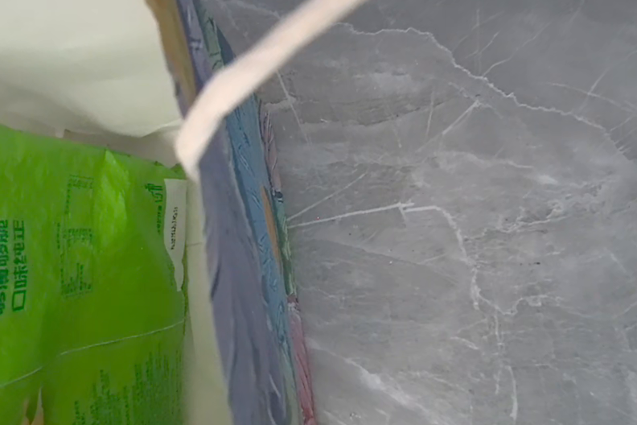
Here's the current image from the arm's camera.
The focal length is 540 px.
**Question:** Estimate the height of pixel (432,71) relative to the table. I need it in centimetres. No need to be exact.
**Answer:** 0

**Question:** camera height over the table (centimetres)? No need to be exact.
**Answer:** 34

